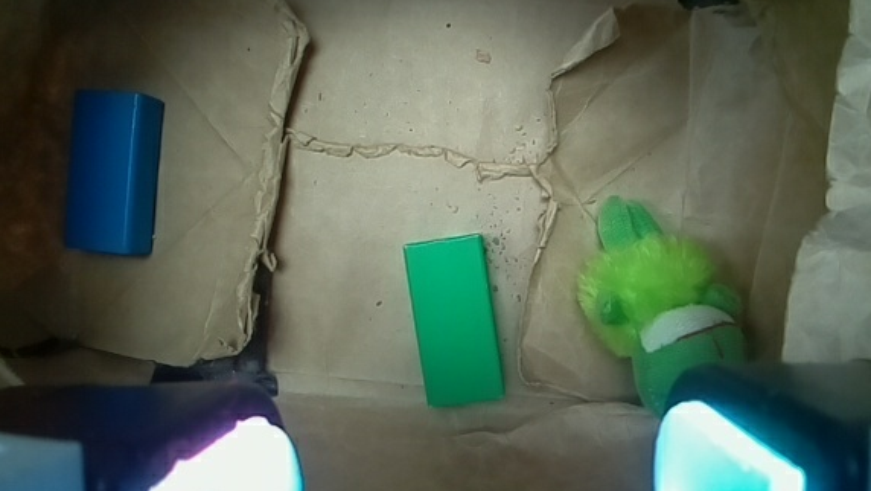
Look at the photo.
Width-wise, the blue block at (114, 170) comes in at 3.5 cm.
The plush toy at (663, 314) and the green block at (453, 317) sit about 7.5 cm from each other.
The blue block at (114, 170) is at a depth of 19.1 cm.
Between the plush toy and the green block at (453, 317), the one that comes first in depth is the plush toy.
